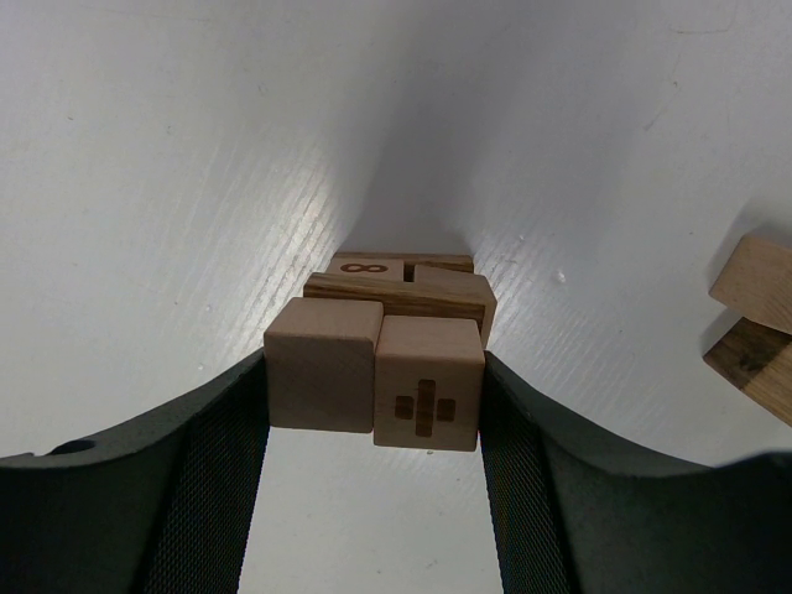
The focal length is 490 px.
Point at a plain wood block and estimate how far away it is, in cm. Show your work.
Position in the image: (751, 285)
Edges: (748, 317), (778, 245)
Size in pixels = sqrt((778 - 748)^2 + (317 - 245)^2) = 78 px
Real size: about 3.0 cm
Depth = focal length * real size / size in pixels = 490 * 3.0 / 78 = 18.8 cm
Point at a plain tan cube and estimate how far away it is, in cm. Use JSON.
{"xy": [319, 340], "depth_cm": 12.9}
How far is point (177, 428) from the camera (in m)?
0.08
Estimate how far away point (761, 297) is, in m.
0.19
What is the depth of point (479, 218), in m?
0.21
